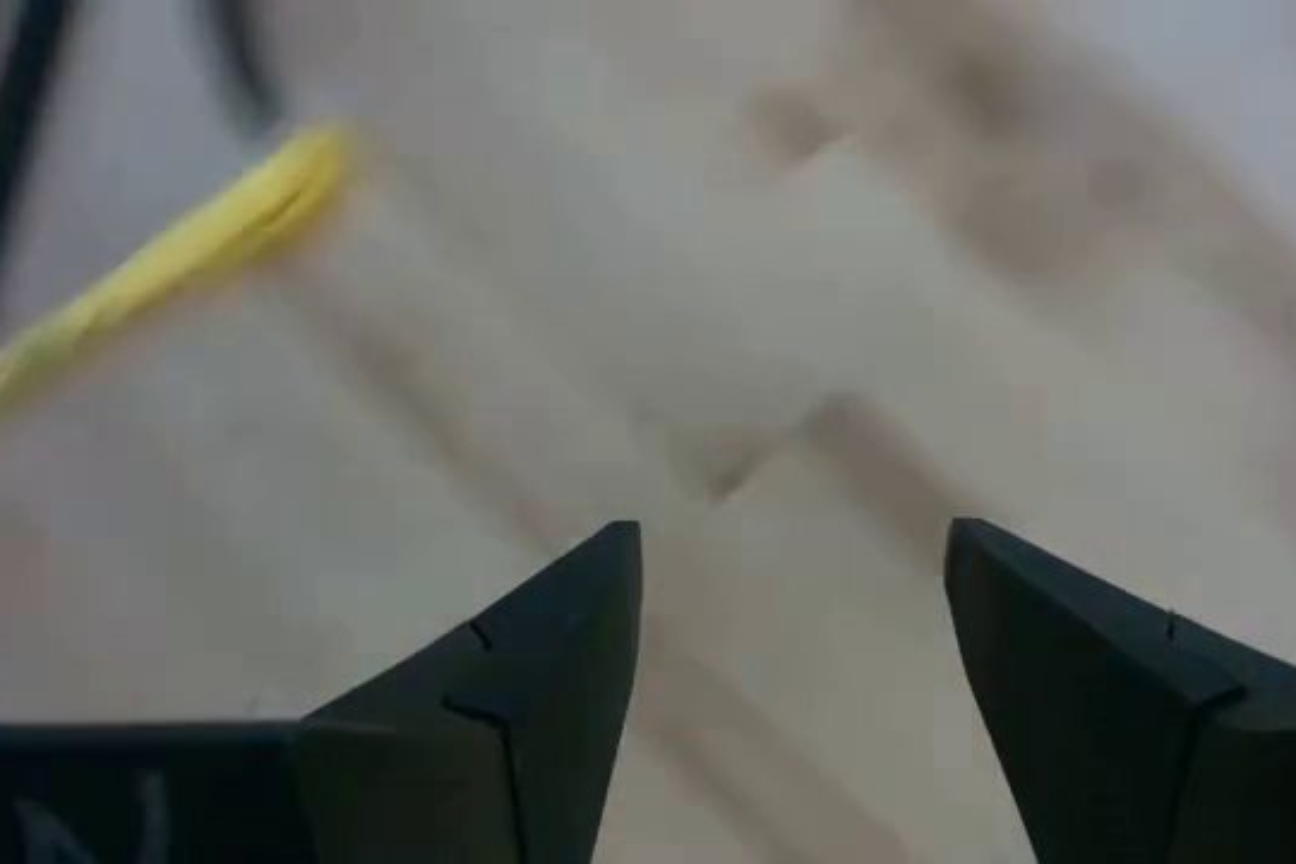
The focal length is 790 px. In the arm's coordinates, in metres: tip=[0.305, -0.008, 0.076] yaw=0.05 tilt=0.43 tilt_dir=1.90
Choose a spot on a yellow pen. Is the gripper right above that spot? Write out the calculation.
Yellow pen: pixel (169, 253)
Spot straight below the gripper: (823, 524)
Offset right in the image: about -0.170 m
Offset up in the image: about 0.071 m
Image right, in the arm's axes = (cos(yaw), sin(yaw)) = (cos(0.05), sin(0.05)) = (0.999, 0.050)
Image up, in the arm's axes = (-sin(yaw), cos(yaw)) = (-0.050, 0.999)
Move = offset right * image right + offset up * image up = -0.170 * (0.999, 0.050) + 0.071 * (-0.050, 0.999) = (-0.173, 0.062) m
Target = tip + move = (0.305, -0.008) + (-0.173, 0.062) = (0.132, 0.054) m
Distance to move = sqrt((-0.173)^2 + 0.062^2) = 0.184 m
Lined up (within 0.02 m)? 0.184 >= 0.02, so no
